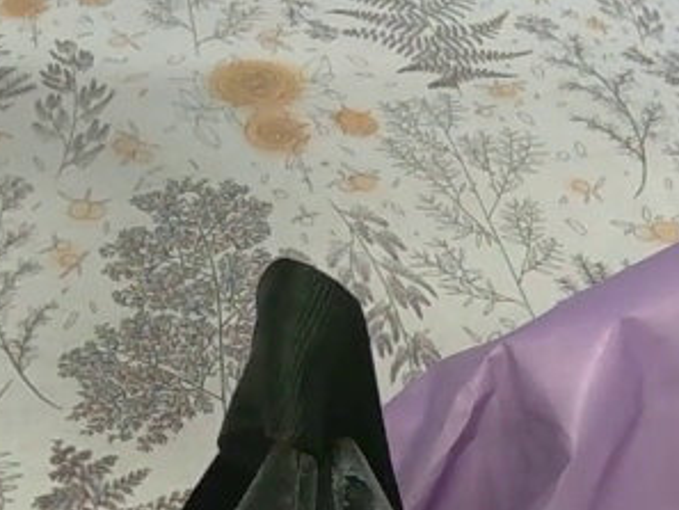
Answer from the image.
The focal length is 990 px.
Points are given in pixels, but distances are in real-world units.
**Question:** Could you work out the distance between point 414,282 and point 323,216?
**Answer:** 52 mm

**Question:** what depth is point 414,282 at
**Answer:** 389 mm

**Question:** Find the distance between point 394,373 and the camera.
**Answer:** 354 mm

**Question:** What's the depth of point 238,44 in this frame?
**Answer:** 512 mm

